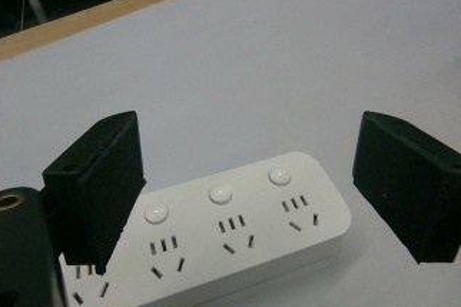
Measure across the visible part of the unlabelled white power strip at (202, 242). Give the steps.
Real size ≈ 7.3 cm
Endpoints: (184, 183), (220, 296)
Apparent size = √((220 − 184)² + (296 − 183)²) = 119 px
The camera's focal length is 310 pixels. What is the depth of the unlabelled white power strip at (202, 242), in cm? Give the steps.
Distance from the camera = focal length × real size ÷ apparent size = 310 × 7.3 ÷ 119 = 19.0 cm
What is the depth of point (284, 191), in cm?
20.4
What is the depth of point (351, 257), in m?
0.205
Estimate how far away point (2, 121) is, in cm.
29.9
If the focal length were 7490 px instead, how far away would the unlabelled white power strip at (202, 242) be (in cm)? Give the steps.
Distance from the camera = focal length × real size ÷ apparent size = 7490 × 7.3 ÷ 119 = 459.5 cm
